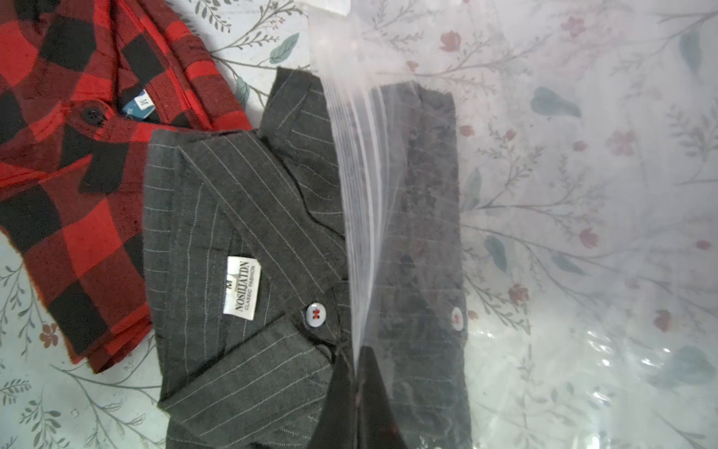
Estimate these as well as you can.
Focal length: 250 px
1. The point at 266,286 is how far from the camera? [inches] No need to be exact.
Roughly 6 in from the viewpoint.
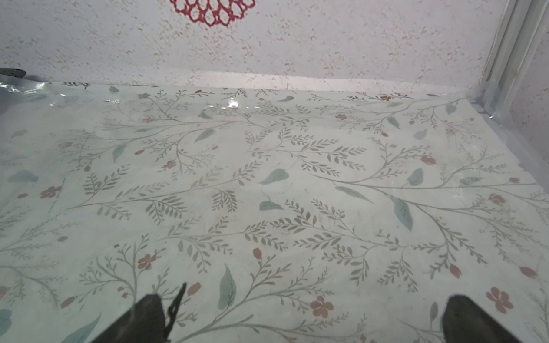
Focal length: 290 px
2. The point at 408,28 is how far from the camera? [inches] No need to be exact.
Roughly 17 in from the viewpoint.
